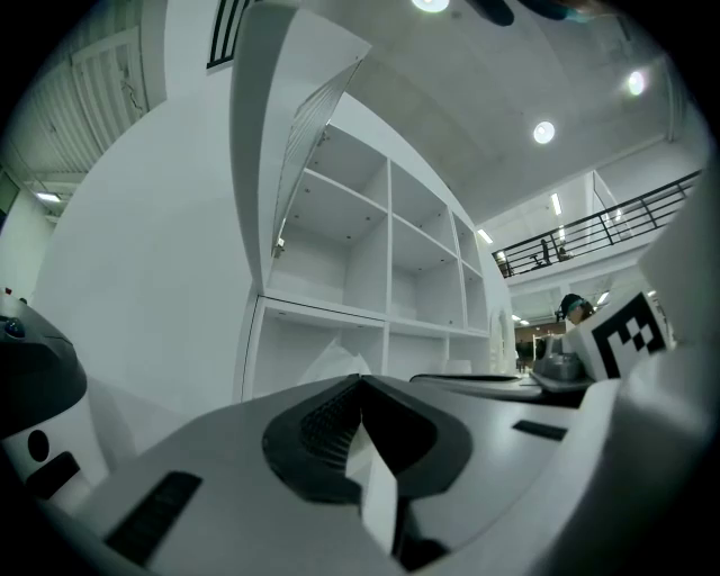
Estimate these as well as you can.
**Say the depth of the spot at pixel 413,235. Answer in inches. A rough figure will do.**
23

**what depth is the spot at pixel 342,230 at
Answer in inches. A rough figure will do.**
23

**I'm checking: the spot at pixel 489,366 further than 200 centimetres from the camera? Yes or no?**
No.

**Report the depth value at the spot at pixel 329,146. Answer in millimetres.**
561

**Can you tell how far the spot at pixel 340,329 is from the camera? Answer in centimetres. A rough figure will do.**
58

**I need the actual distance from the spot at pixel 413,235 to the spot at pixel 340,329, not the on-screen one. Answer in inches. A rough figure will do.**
17

